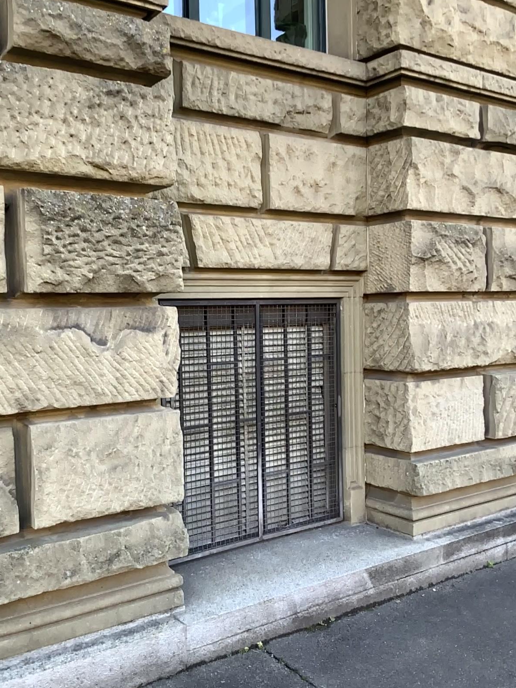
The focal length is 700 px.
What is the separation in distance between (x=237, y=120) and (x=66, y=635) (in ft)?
9.32

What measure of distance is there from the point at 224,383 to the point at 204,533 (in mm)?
929

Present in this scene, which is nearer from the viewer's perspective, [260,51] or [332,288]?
[260,51]

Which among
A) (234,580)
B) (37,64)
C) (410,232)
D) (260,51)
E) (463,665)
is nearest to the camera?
(37,64)

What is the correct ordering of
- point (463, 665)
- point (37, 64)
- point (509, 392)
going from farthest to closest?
point (509, 392) > point (463, 665) > point (37, 64)

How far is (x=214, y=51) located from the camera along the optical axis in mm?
3888

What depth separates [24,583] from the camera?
2902mm

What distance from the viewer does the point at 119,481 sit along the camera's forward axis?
315cm

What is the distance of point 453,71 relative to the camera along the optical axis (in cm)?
460

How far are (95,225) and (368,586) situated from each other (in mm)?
2507

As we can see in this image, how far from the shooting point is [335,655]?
133 inches

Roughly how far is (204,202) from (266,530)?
214 centimetres

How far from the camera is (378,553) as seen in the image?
415 centimetres

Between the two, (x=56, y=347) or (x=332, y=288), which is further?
(x=332, y=288)

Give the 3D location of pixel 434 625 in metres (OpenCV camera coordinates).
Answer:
(0.93, 1.48, 3.68)

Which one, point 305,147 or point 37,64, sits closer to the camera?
point 37,64

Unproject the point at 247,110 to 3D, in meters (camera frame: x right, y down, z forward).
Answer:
(-0.06, -1.35, 4.03)

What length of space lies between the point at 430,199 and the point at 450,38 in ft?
3.57

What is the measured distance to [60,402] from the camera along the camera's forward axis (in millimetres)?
2991

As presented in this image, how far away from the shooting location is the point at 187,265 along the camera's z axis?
147 inches

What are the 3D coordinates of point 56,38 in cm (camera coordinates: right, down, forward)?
(-87, -131, 297)

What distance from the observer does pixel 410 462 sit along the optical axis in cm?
447

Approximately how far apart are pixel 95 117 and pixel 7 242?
708 millimetres
